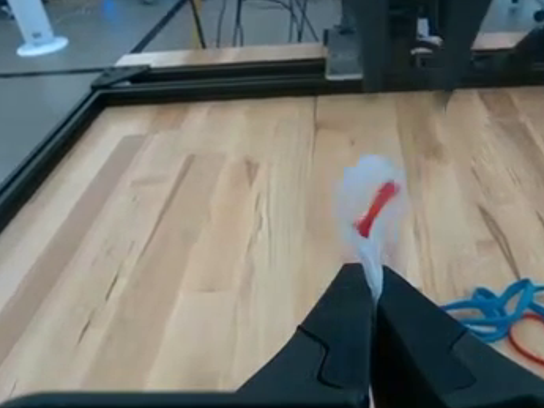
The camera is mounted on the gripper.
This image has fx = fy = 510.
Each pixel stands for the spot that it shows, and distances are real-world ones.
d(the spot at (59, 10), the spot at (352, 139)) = 169.9 in
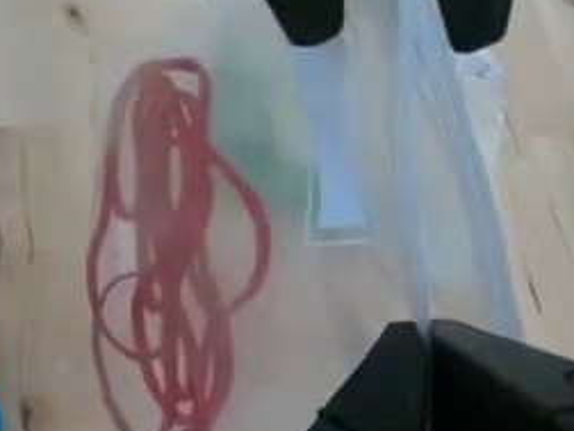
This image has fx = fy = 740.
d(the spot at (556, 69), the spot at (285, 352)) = 9.9 in
